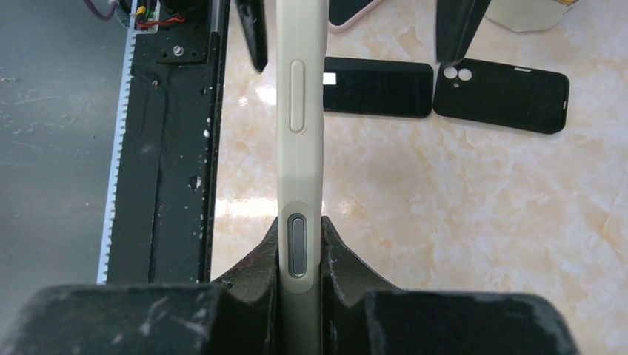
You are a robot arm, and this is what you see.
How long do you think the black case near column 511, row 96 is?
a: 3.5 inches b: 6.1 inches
b
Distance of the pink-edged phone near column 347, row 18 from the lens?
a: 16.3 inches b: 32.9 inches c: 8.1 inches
a
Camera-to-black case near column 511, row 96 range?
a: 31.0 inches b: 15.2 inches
b
